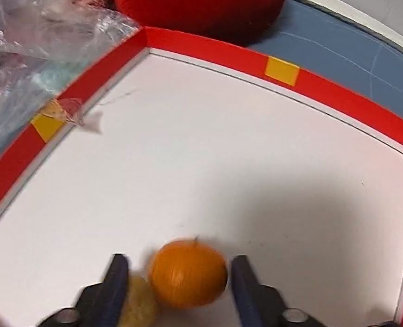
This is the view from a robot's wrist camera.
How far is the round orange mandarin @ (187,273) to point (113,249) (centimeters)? 5.6 cm
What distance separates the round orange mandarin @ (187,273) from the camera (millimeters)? 109 mm
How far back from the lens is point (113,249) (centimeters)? 14.6 cm
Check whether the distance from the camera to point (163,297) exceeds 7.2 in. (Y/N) N
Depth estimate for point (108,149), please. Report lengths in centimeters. 18.3 cm
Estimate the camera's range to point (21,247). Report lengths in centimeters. 14.1 cm
